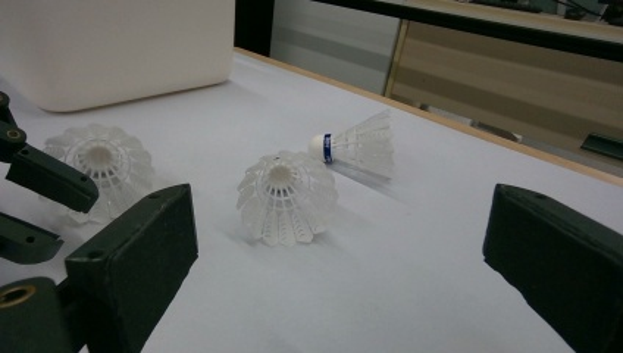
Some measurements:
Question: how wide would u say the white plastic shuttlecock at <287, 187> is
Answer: approximately 64 millimetres

